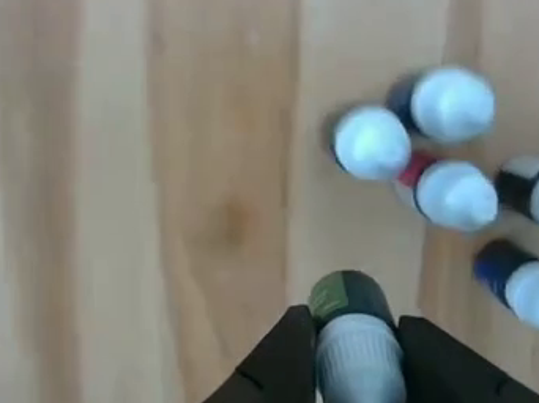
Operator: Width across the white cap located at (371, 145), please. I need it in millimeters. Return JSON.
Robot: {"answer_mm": 19}
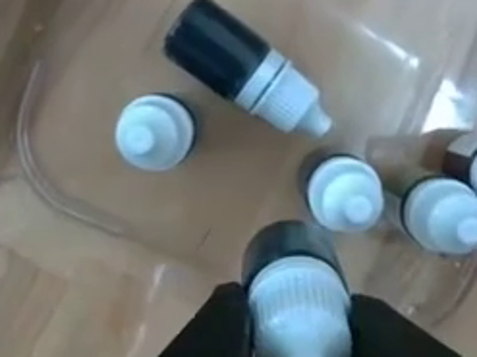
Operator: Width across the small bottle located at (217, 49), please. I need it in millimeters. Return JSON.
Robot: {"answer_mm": 17}
